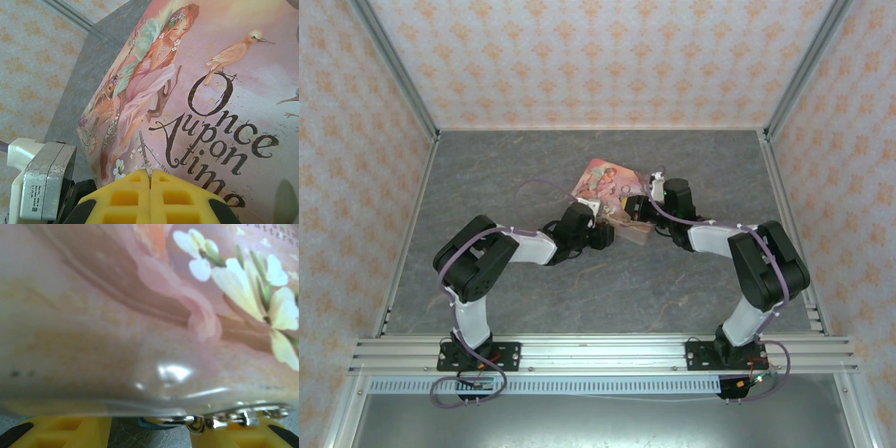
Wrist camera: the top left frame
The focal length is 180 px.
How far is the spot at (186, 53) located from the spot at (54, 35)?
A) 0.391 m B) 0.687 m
B
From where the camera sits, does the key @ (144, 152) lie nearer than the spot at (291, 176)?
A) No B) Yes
A
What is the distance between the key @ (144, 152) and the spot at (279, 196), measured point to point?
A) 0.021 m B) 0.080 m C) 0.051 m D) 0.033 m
B
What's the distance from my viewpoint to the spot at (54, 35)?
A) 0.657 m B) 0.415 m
A
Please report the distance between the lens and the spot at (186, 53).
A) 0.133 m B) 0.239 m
A
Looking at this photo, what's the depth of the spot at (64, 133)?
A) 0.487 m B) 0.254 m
A
